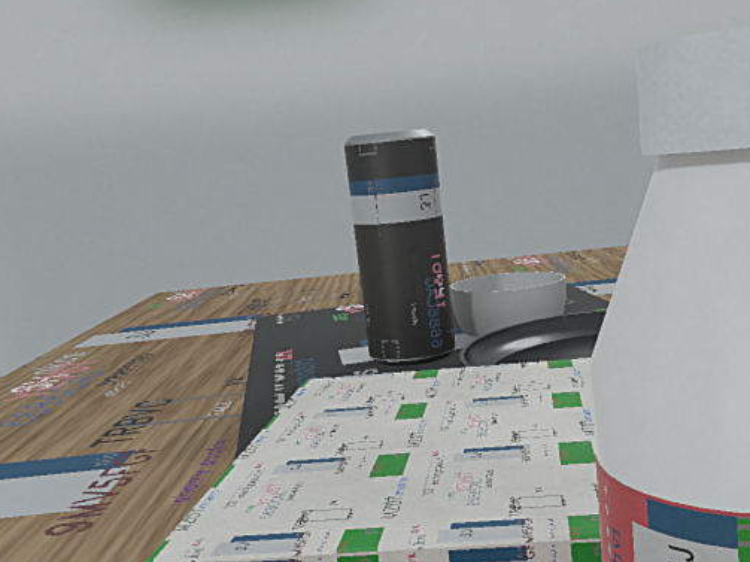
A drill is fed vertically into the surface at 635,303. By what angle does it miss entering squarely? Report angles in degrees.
69
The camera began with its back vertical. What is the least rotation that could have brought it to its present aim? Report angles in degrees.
8
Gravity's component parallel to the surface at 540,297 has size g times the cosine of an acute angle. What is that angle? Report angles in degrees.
3
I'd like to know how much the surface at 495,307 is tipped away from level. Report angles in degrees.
85
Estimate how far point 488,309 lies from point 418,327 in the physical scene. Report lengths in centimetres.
7
